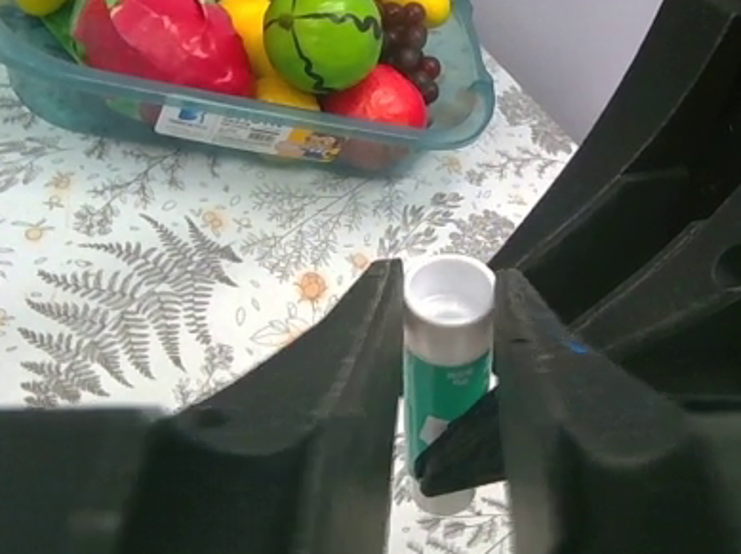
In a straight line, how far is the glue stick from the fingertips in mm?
3
